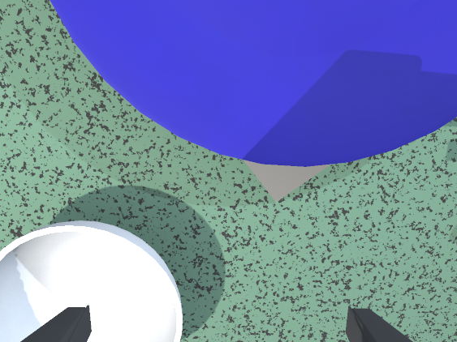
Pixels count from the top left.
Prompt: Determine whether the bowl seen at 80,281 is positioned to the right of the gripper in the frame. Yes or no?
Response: No.

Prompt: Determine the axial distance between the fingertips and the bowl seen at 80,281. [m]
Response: About 0.10 m.

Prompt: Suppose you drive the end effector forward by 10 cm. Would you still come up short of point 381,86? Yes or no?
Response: No.

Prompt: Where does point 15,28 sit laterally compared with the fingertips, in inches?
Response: 4 in to the left.

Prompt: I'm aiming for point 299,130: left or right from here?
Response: Right.

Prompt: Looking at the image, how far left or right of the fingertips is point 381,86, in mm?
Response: 78 mm to the right.

